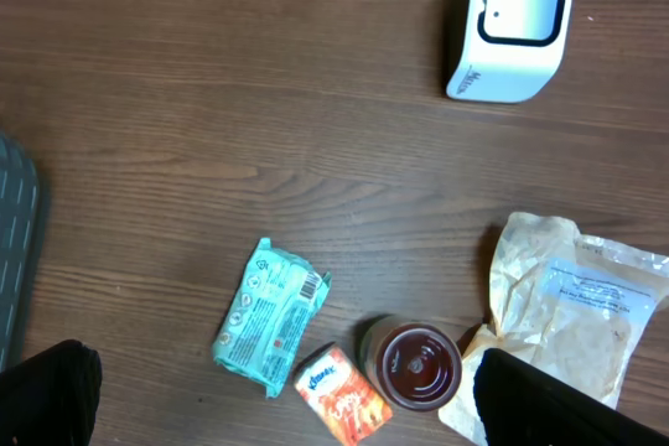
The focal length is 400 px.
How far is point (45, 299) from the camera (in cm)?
38.6
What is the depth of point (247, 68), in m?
0.42
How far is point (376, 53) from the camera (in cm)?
42.6
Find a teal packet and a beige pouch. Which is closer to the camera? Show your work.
Teal packet: at (280, 295), depth ≈ 36.5 cm
Beige pouch: at (581, 286), depth ≈ 32.8 cm
Depths: 32.8 < 36.5
Closer: beige pouch
